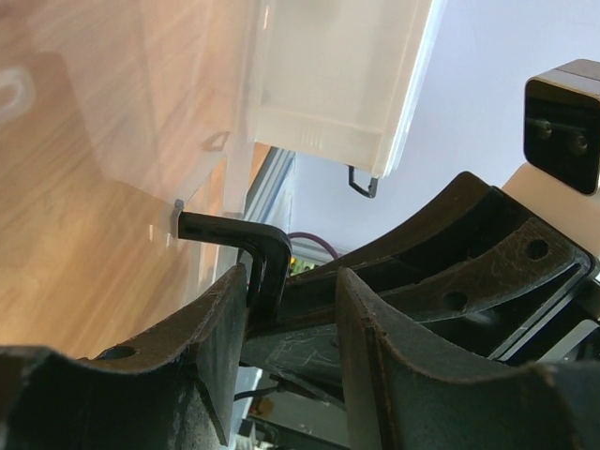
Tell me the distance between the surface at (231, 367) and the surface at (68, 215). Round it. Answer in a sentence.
distance from the surface at (231, 367) to the surface at (68, 215) is roughly 4 in
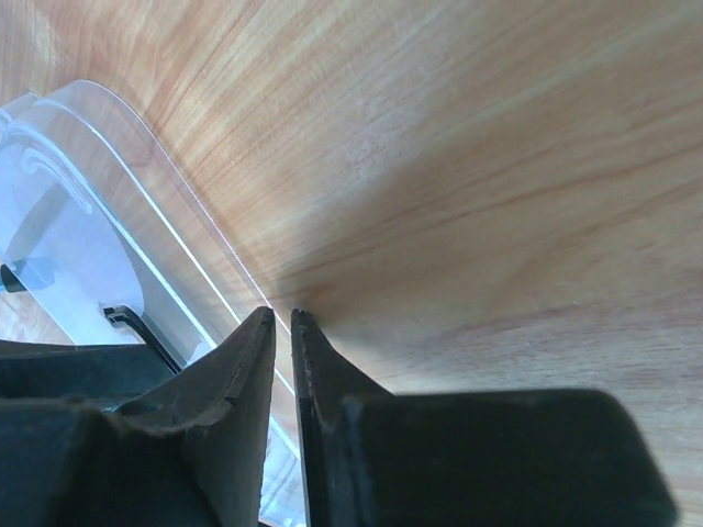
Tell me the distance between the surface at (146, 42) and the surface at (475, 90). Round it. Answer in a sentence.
distance from the surface at (146, 42) to the surface at (475, 90) is roughly 3 in
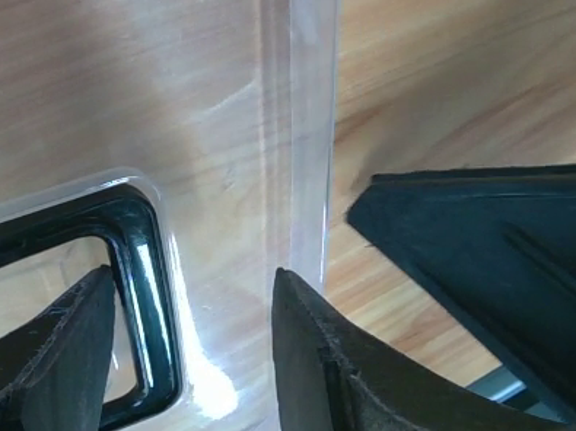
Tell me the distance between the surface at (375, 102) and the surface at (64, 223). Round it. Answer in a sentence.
distance from the surface at (375, 102) to the surface at (64, 223) is roughly 4 in
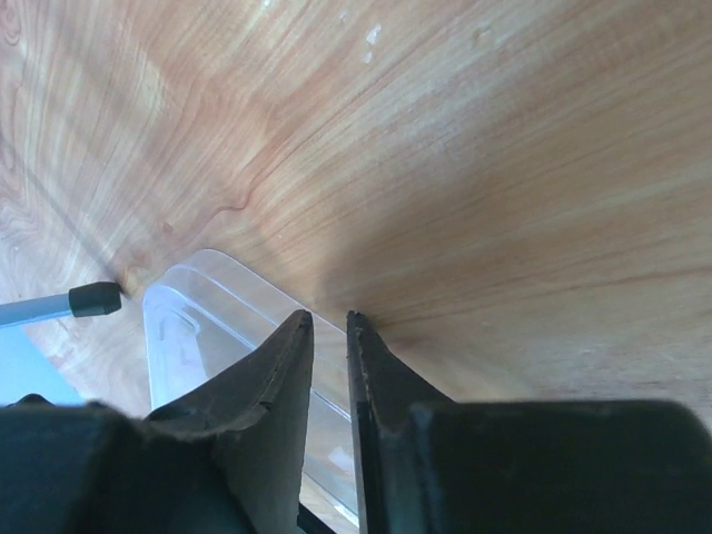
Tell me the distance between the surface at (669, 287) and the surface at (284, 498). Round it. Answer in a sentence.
distance from the surface at (669, 287) to the surface at (284, 498) is roughly 3 in
